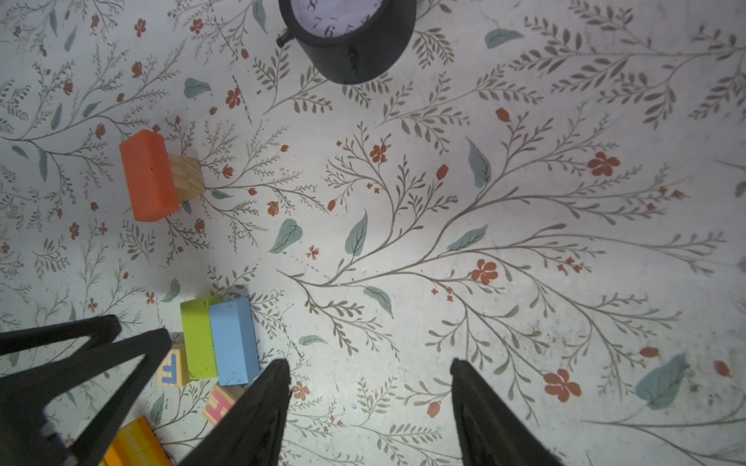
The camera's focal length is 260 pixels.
Tell me the distance from the viewpoint to the blue block at pixel (234, 338).
1) 6.9 cm
2) 35.9 cm
3) 20.7 cm
4) 11.9 cm
3

The blue block at pixel (234, 338) width?
1) 1.9 cm
2) 1.1 cm
3) 3.5 cm
4) 0.6 cm
3

What's the spatial distance between the blue block at pixel (234, 338) and the green brick at pixel (195, 309)?
1) 2.1 cm
2) 4.5 cm
2

